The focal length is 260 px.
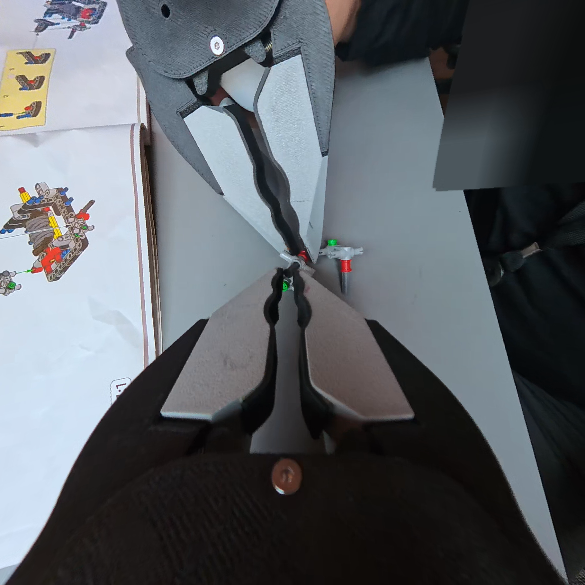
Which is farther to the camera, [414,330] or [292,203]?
[414,330]

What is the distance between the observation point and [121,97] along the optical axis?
0.724 feet

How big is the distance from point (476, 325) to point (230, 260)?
0.171 meters

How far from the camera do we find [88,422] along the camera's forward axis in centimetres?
13.9

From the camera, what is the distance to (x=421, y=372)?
2.97 inches

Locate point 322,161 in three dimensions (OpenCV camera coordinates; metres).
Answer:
(0.015, -0.066, 0.132)

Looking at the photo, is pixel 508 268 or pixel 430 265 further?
pixel 508 268

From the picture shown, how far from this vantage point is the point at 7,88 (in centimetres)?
21.6

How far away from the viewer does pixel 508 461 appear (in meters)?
0.146

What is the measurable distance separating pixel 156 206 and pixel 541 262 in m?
0.312

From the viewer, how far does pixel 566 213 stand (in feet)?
0.685

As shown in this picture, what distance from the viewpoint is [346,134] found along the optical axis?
0.225 metres

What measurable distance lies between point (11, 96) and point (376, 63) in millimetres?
323

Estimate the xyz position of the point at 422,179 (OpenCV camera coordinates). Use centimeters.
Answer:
(10.6, -9.2, 21.3)

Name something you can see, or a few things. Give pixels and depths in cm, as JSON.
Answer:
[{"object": "open instruction booklet", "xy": [64, 320], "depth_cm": 15.4}]

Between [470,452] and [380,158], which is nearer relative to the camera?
[470,452]

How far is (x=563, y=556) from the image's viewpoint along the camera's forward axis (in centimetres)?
21.6

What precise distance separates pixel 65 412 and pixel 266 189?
0.168 m
